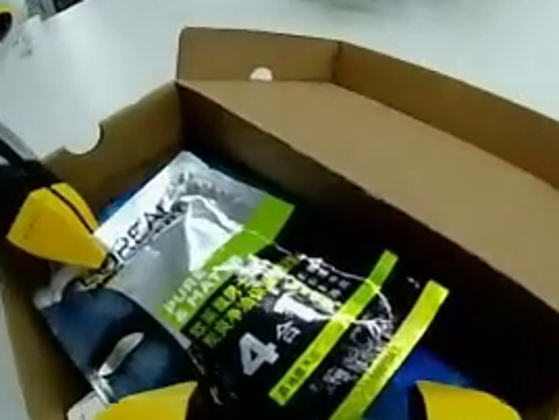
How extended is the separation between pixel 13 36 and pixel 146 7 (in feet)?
2.71

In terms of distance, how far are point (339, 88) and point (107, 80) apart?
39.5 centimetres

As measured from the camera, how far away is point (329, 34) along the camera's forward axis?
1.707ft

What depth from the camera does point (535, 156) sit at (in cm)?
24.2

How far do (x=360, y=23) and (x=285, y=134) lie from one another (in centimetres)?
38.6

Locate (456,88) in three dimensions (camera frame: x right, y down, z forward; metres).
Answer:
(0.123, -0.085, 0.280)

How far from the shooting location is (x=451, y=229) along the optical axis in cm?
14.9

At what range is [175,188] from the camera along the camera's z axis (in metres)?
0.22

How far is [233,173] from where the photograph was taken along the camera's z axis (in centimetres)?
26.3

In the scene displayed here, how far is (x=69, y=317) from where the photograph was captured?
0.18 metres

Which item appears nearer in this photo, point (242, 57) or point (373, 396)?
point (373, 396)

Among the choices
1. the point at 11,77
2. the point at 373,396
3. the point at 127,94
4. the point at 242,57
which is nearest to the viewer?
the point at 373,396

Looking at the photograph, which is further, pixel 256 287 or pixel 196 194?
pixel 196 194

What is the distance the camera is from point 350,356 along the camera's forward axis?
13.8cm

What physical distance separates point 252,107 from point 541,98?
0.859 feet

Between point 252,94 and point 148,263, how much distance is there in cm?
14.0

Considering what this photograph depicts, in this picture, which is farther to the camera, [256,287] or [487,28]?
[487,28]

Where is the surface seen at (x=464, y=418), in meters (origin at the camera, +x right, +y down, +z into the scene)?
(0.038, 0.044, 0.079)

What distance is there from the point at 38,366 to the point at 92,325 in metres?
0.03

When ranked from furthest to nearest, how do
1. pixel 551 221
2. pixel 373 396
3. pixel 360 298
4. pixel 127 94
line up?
pixel 127 94 → pixel 551 221 → pixel 360 298 → pixel 373 396

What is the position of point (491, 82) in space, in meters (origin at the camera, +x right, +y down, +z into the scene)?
(0.198, -0.120, 0.365)

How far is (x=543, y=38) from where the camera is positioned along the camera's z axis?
40.9 centimetres

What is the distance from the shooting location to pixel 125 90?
1.782ft
